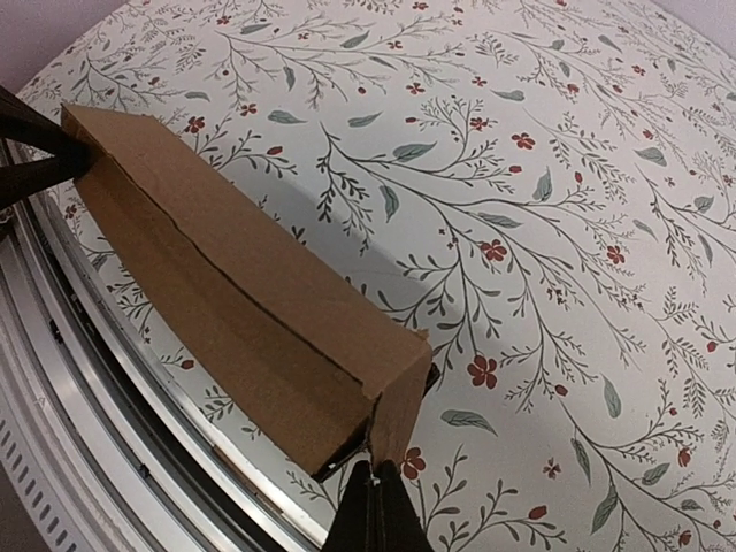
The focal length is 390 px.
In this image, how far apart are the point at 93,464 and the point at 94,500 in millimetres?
24

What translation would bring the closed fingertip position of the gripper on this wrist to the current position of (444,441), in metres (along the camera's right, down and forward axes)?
(0.038, 0.035, 0.098)

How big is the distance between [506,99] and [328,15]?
0.20 m

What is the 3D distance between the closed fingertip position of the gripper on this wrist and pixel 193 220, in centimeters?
10.1

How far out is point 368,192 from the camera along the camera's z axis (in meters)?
0.25

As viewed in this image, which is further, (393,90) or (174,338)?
(393,90)

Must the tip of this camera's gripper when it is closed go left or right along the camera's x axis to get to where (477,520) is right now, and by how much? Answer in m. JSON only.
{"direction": "right", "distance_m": 0.056}

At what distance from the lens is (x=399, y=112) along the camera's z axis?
0.898 feet

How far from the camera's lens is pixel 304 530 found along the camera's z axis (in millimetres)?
62

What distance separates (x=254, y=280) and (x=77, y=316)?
20.5 cm

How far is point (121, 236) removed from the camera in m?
0.15

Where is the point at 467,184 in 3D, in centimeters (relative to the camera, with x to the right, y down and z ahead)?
(6.4, -5.8, 24.8)

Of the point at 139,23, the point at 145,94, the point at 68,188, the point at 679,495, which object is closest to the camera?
the point at 679,495

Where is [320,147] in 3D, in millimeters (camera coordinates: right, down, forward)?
(-35, -88, 264)

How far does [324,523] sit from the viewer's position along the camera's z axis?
0.228 feet

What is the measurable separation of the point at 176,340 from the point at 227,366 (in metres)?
0.11

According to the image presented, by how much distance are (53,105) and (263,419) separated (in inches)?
17.71

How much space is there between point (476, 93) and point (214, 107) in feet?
0.70

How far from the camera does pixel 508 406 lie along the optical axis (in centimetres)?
19.6

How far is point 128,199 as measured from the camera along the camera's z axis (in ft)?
0.49

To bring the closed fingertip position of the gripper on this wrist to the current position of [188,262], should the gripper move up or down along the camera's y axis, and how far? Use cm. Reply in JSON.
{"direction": "up", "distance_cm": 5.7}

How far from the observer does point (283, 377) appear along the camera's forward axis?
0.405ft

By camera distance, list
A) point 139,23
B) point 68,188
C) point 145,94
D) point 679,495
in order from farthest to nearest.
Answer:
1. point 139,23
2. point 145,94
3. point 68,188
4. point 679,495

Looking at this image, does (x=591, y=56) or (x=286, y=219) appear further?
(x=591, y=56)

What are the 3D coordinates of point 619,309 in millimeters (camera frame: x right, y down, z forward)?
(157, 23, 212)

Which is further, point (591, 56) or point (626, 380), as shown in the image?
point (591, 56)

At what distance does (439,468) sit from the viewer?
186mm
